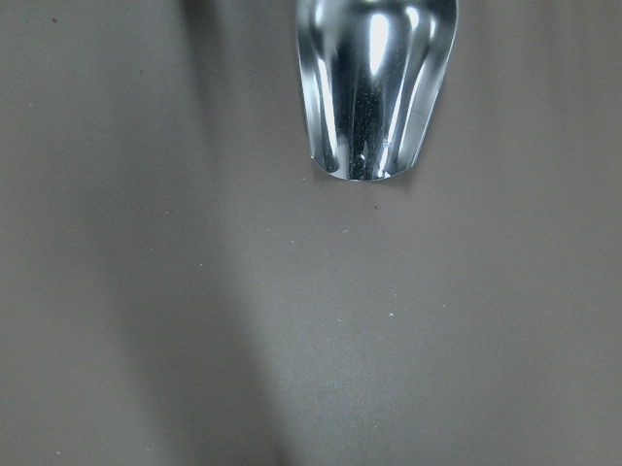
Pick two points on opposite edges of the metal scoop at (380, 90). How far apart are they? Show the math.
True span ~ 9.0 cm
Edge pixels: (301, 90), (440, 90)
Apparent span = 440 - 301 = 139 px
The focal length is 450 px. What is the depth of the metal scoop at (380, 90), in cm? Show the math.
Distance from the camera = focal length * true span / apparent span = 450 * 9.0 / 139 = 29.1 cm
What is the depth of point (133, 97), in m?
0.306
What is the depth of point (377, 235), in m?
0.323
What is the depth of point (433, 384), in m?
0.336
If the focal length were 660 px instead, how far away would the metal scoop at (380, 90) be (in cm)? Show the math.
Distance from the camera = focal length * true span / apparent span = 660 * 9.0 / 139 = 42.7 cm
